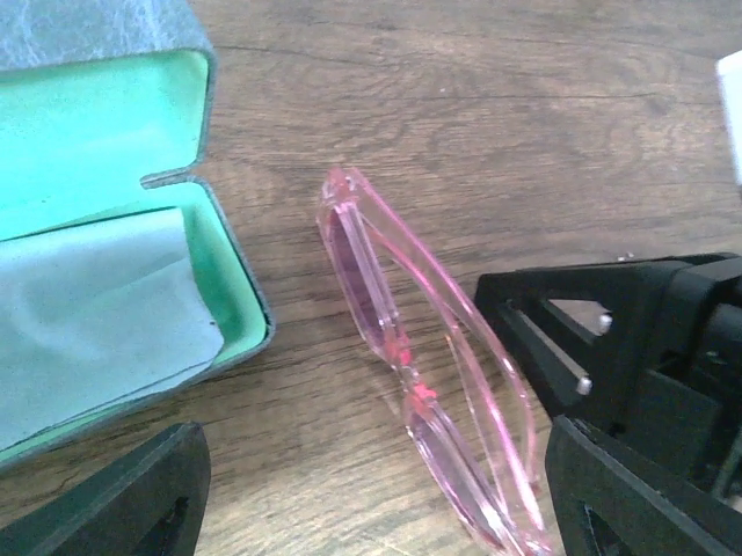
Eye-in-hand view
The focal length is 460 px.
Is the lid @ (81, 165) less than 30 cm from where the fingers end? Yes.
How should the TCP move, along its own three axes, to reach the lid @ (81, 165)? Left by 9.0 cm / up by 4.6 cm / forward by 6.6 cm.
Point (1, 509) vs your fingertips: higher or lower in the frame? Lower.
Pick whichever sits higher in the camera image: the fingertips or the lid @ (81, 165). The lid @ (81, 165).
